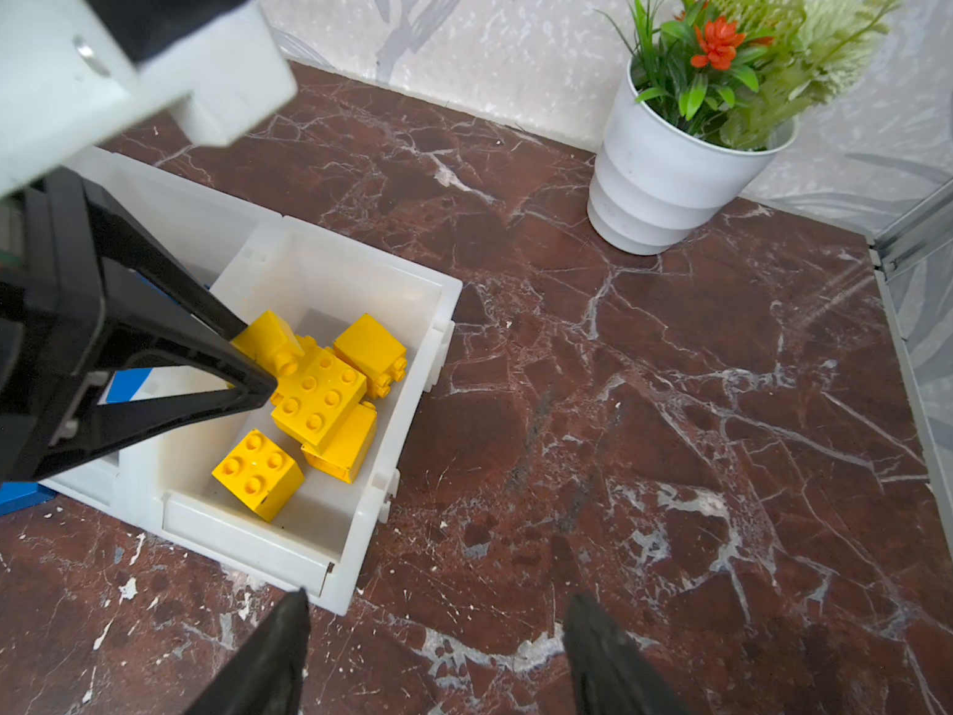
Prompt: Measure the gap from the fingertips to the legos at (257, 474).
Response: 6.5 inches

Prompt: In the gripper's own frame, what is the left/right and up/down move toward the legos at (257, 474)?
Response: left: 3.6 inches, down: 2.5 inches

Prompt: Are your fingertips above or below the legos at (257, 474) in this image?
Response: below

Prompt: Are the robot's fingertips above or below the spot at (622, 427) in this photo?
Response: below

